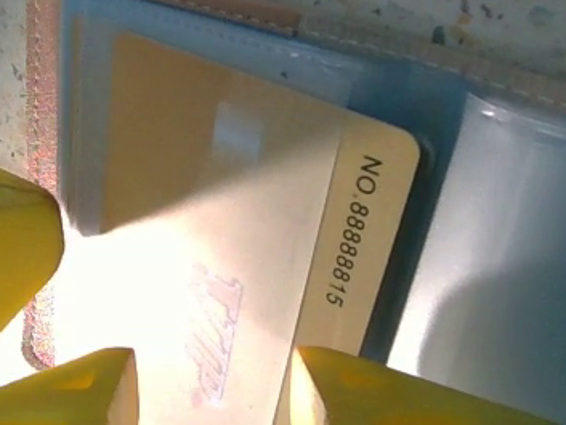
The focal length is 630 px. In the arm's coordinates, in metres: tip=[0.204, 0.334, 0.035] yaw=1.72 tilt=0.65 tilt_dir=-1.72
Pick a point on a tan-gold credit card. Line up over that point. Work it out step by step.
Tan-gold credit card: pixel (234, 236)
Where the gripper would land: (273, 326)
Gap right in the image ≈ -0.008 m
Gap up in the image ≈ 0.014 m
Image right, in the arm's axes = (cos(yaw), sin(yaw)) = (cos(1.72), sin(1.72)) = (-0.149, 0.989)
Image up, in the arm's axes = (-sin(yaw), cos(yaw)) = (-0.989, -0.149)
Move = gap right * image right + gap up * image up = -0.008 * (-0.149, 0.989) + 0.014 * (-0.989, -0.149) = (-0.013, -0.010) m
Goal = tip + move = (0.204, 0.334) + (-0.013, -0.010) = (0.191, 0.324) m
Distance to move = sqrt((-0.013)^2 + (-0.010)^2) = 0.016 m
Lined up already (within 0.02 m)? 0.016 < 0.02, so yes
